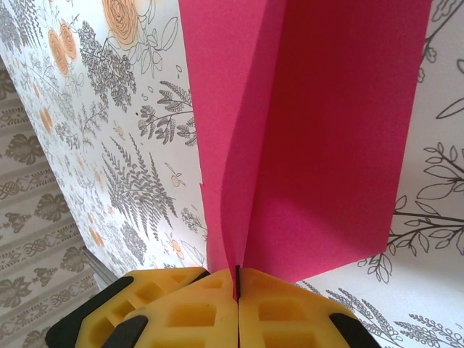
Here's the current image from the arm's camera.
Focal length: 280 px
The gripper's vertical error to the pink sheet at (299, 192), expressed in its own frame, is 2 cm up.
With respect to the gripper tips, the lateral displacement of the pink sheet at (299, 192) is 2 cm right.
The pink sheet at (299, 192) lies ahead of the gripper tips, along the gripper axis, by 2 cm.
